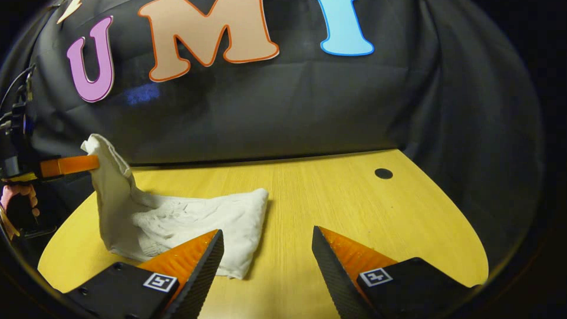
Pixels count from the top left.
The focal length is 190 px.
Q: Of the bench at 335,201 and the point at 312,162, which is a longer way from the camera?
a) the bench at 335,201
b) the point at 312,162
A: b
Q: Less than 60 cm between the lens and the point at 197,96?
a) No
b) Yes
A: b
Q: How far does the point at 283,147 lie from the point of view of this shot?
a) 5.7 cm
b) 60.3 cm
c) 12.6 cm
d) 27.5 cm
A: b
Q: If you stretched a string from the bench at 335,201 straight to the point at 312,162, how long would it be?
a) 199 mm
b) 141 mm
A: a
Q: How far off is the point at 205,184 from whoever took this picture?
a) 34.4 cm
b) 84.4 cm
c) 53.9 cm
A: c
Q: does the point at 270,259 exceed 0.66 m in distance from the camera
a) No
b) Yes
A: a
